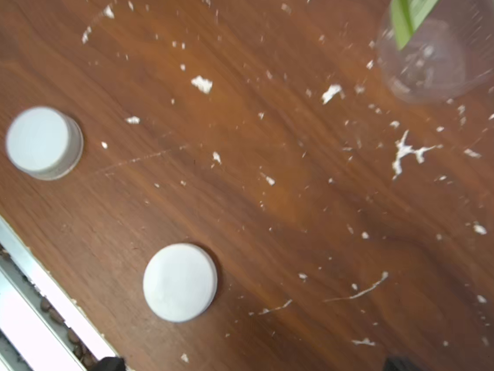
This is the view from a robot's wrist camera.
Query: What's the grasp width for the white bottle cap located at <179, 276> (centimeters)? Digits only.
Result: 4.2
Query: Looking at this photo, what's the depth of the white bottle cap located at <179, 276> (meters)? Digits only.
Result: 0.170
